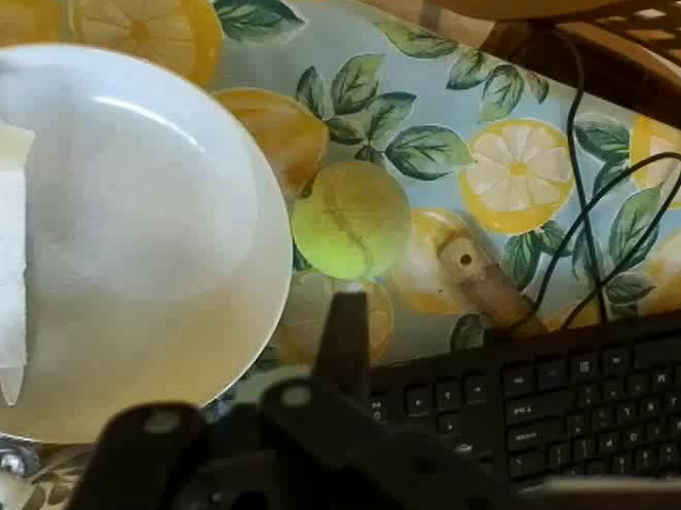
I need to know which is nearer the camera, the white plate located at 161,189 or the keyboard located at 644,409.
the white plate
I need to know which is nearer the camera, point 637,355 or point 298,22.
point 298,22
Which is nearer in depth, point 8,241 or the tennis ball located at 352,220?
point 8,241
